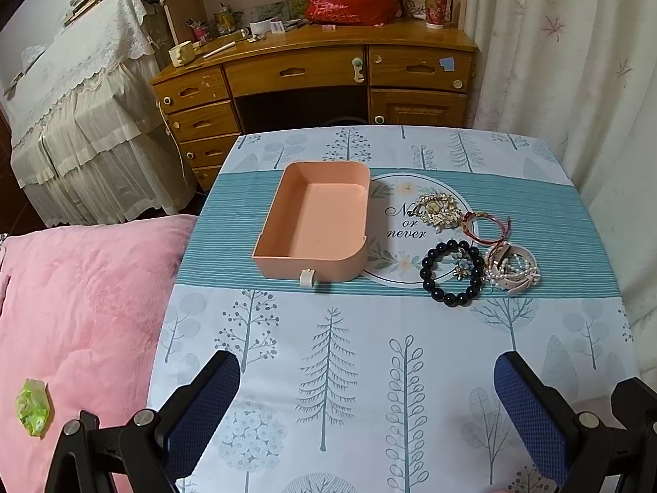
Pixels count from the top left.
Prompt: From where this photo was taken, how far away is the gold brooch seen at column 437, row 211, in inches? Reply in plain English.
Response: From the viewpoint of this photo, the gold brooch seen at column 437, row 211 is 17 in away.

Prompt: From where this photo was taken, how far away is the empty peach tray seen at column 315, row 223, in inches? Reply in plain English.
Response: From the viewpoint of this photo, the empty peach tray seen at column 315, row 223 is 17 in away.

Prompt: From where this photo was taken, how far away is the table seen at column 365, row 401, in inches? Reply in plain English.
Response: From the viewpoint of this photo, the table seen at column 365, row 401 is 12 in away.

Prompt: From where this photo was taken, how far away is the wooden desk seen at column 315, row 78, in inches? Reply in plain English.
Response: From the viewpoint of this photo, the wooden desk seen at column 315, row 78 is 34 in away.

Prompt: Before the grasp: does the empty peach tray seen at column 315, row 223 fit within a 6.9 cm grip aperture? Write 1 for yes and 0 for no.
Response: 0

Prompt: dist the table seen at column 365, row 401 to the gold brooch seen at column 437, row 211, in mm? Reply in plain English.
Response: The estimated distance from the gold brooch seen at column 437, row 211 to the table seen at column 365, row 401 is 276 mm.

